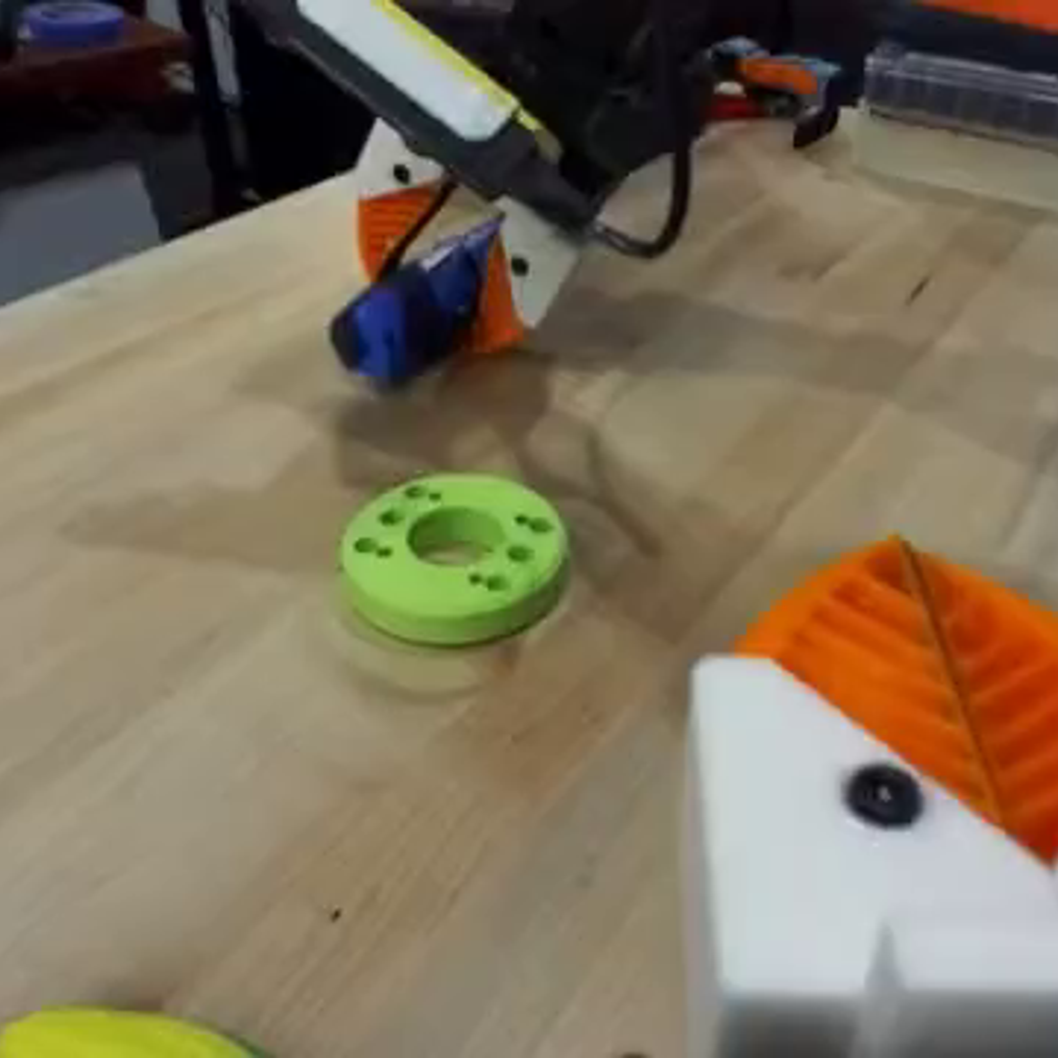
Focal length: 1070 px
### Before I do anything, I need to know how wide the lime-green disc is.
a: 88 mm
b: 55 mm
a

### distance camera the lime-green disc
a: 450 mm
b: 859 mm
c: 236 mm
a

